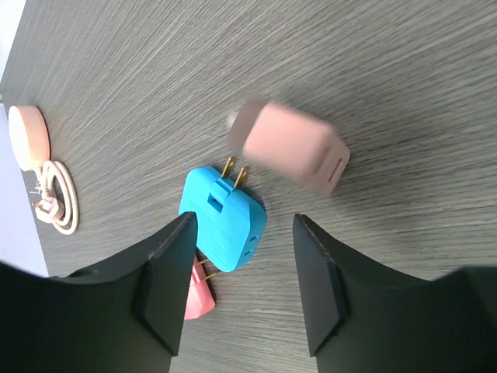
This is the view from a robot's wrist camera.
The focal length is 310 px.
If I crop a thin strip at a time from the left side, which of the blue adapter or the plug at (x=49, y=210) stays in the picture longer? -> The blue adapter
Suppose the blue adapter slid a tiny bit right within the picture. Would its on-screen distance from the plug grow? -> Yes
